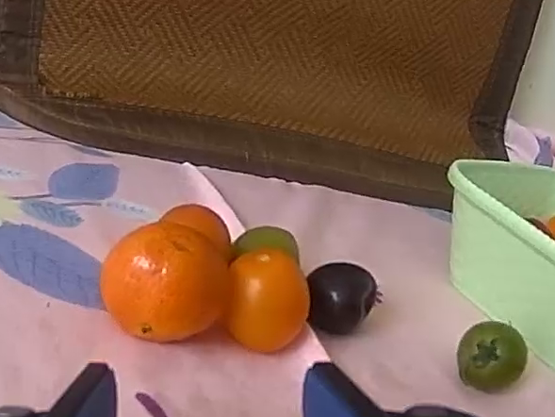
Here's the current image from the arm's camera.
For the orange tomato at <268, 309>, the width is 1.1 inches.
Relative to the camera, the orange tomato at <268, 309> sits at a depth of 9.0 inches.
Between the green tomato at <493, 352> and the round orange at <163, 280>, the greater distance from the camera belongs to the green tomato.
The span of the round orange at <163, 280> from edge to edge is 1.6 inches.
